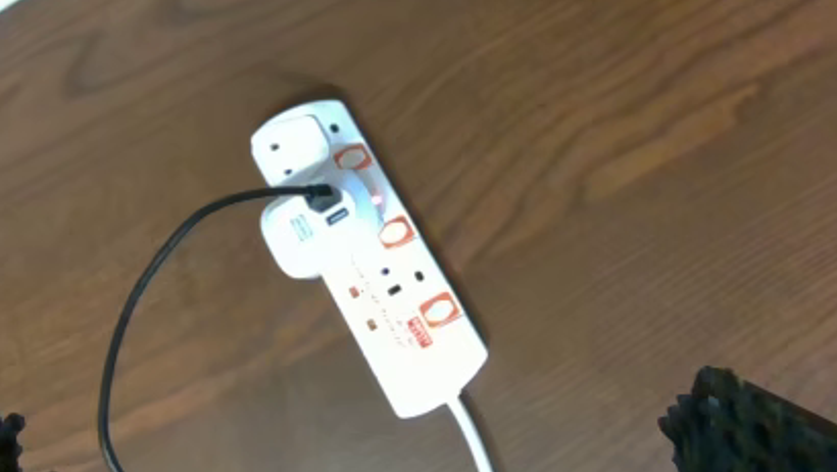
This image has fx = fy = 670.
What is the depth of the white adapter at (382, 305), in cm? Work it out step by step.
True span: about 20.5 cm
Opposite edges: (274, 120), (441, 405)
Span in the image = sqrt((441 - 274)^2 + (405 - 120)^2) = 330 px
Depth = focal length * true span / span in the image = 670 * 20.5 / 330 = 41.6 cm
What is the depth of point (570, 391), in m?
0.400
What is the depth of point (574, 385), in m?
0.401
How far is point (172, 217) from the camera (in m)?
0.467
